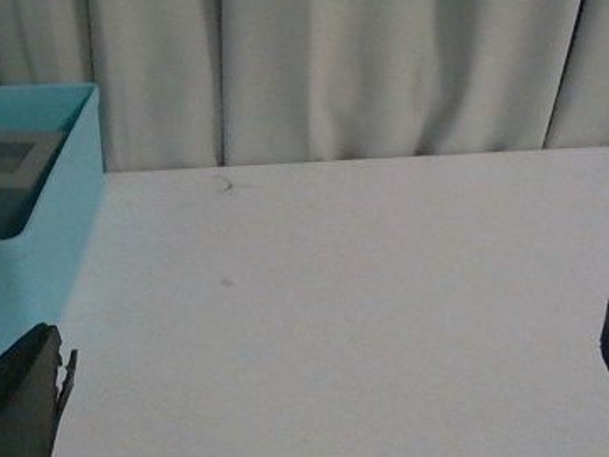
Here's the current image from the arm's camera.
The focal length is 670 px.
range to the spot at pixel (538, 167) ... 66 centimetres
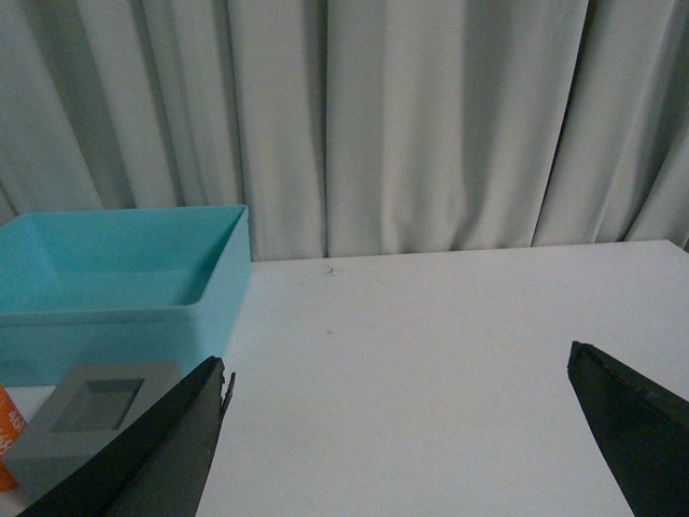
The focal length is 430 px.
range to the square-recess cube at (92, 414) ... 34 centimetres
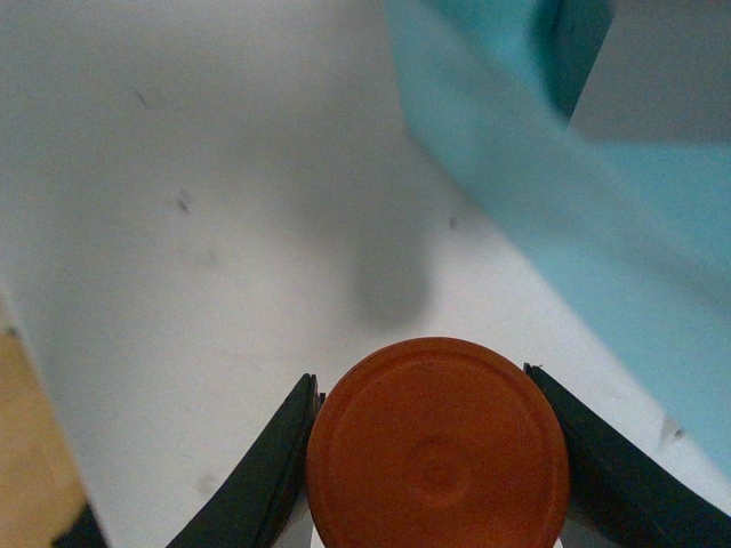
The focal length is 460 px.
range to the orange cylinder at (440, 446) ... 7 centimetres
